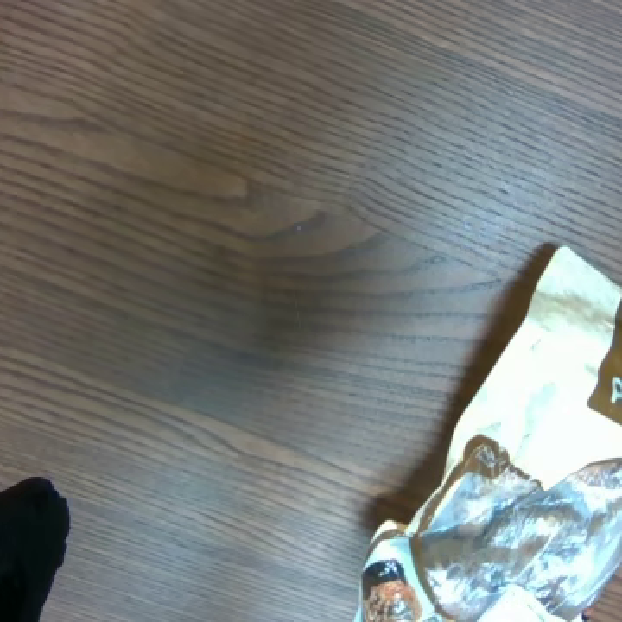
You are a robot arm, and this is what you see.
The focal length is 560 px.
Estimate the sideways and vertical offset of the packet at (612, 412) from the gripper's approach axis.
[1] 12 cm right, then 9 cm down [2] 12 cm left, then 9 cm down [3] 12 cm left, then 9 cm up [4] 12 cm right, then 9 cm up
1
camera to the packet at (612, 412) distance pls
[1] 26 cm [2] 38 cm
1
